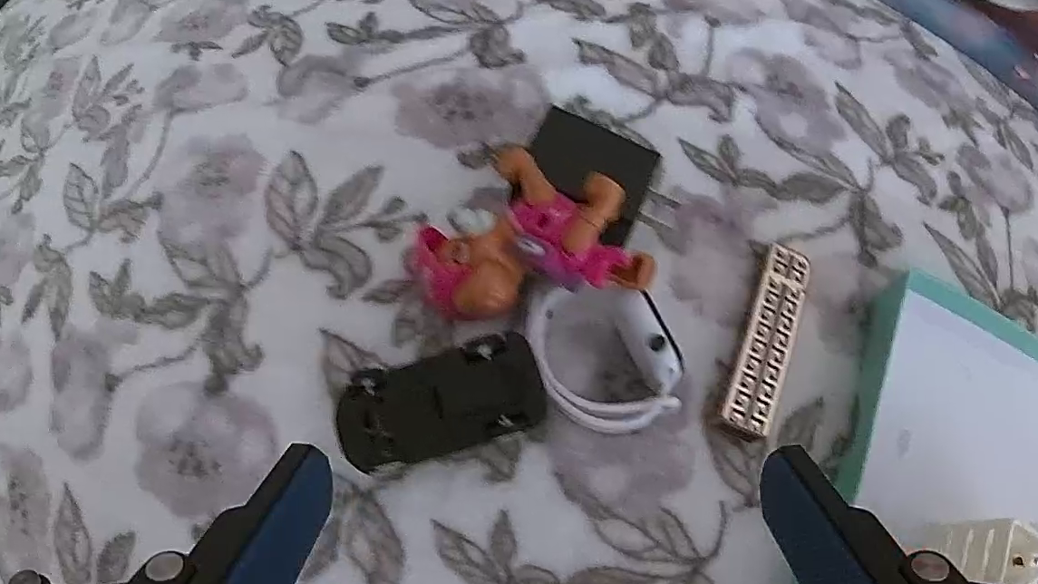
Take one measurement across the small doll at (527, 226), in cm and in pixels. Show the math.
Real size ≈ 7.4 cm
Edge pixels: (412, 248), (620, 210)
Size in pixels = √((620 − 412)² + (248 − 210)²) = 211 px
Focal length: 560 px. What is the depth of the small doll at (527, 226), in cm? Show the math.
Distance = focal length × real size / size in pixels = 560 × 7.4 / 211 = 19.6 cm
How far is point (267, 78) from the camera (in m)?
0.26
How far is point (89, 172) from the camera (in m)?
0.23
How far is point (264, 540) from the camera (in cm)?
7.8
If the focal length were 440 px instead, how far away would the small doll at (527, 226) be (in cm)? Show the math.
Distance = focal length × real size / size in pixels = 440 × 7.4 / 211 = 15.4 cm
